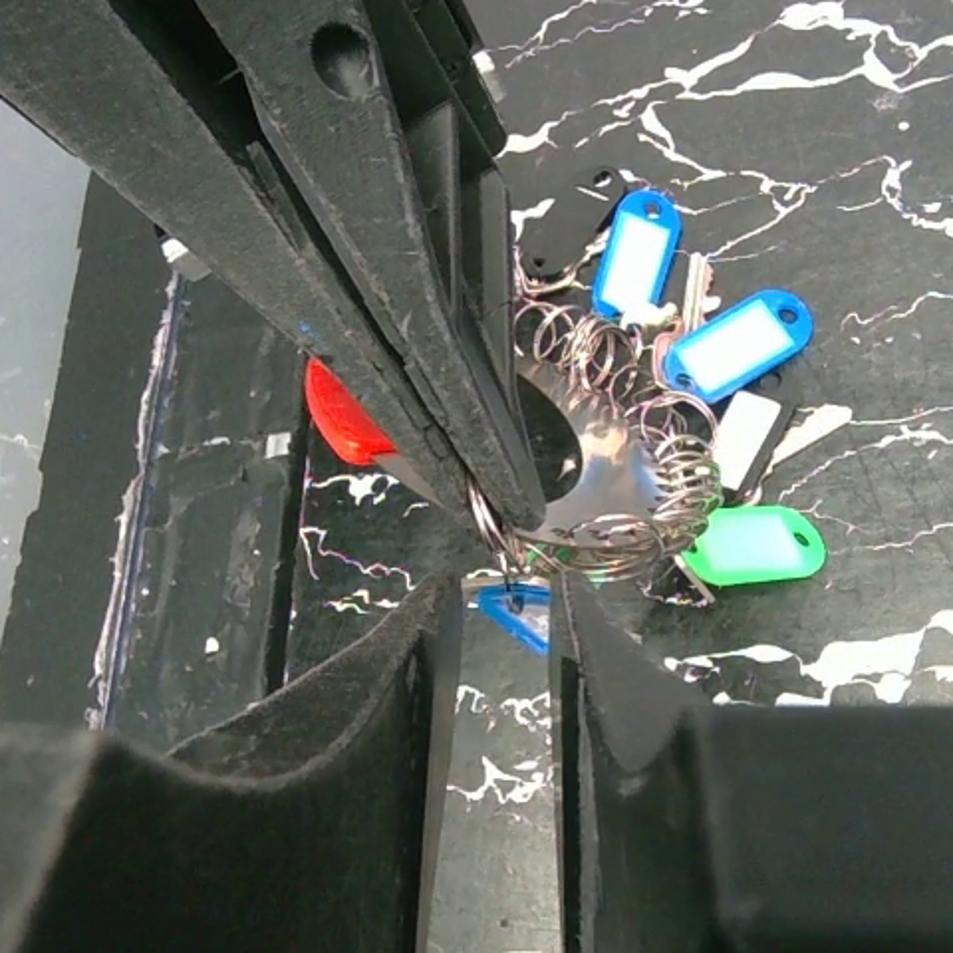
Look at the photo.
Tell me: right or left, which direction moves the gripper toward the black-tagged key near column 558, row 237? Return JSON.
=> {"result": "right"}
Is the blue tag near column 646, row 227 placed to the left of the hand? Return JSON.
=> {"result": false}
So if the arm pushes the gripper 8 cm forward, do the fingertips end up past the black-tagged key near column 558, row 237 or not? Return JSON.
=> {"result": false}
